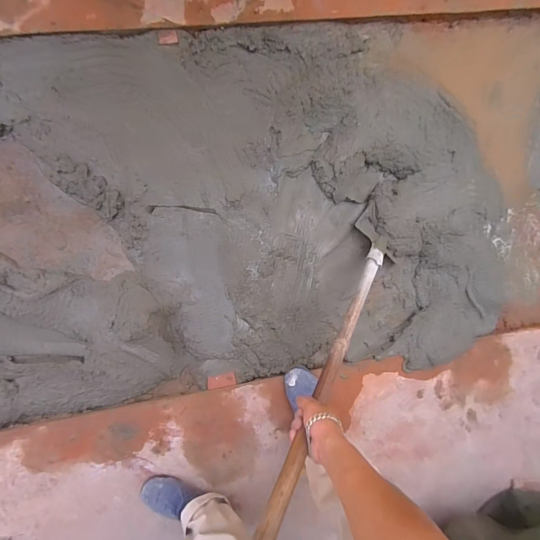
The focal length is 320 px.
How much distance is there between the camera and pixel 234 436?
90.9 centimetres

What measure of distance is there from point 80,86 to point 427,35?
3.663ft

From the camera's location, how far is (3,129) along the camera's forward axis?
0.874 metres

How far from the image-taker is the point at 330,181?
0.961 meters

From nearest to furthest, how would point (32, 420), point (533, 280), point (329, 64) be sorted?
point (32, 420)
point (329, 64)
point (533, 280)

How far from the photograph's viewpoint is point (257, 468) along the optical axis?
90.6cm

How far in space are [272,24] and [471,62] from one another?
72.1cm

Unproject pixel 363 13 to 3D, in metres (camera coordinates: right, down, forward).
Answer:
(0.291, -0.802, 0.996)

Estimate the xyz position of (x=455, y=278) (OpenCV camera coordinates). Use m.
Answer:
(0.590, 0.026, 1.013)

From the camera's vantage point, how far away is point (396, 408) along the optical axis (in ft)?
3.193

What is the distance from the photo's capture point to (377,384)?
3.160 ft

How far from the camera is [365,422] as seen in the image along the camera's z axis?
3.146 ft

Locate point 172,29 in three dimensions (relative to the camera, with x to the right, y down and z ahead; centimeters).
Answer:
(-28.5, -70.2, 92.8)

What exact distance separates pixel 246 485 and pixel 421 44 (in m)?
1.499

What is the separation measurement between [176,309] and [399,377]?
2.292ft

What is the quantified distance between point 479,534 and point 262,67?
4.633 ft

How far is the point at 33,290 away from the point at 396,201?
1059mm

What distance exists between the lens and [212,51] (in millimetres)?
948

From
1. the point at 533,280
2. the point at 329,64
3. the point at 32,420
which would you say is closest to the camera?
the point at 32,420

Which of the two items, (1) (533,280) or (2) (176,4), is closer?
(2) (176,4)

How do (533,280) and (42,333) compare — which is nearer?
(42,333)

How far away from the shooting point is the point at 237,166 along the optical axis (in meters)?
0.941
